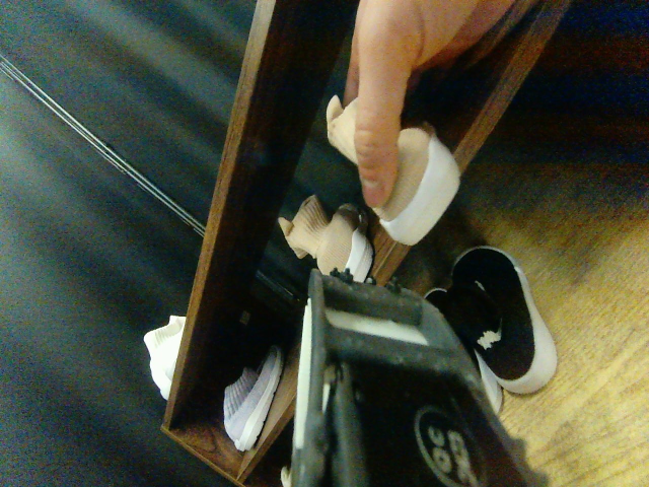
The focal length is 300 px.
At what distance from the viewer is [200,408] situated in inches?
12.54

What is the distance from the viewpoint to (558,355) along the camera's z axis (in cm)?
16.5
